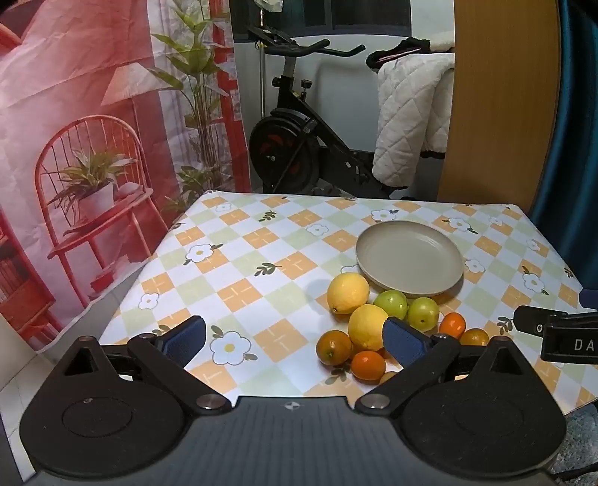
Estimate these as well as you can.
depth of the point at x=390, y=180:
95.9 centimeters
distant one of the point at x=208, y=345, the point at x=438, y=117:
The point at x=438, y=117
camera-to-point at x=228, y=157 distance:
117.3 centimeters
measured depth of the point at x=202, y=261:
50.5 centimeters
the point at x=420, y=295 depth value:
37.4 centimeters
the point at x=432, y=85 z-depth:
70.4 centimeters
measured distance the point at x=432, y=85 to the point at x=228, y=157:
88.3 centimeters
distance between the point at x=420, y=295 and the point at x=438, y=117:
73.9 centimeters
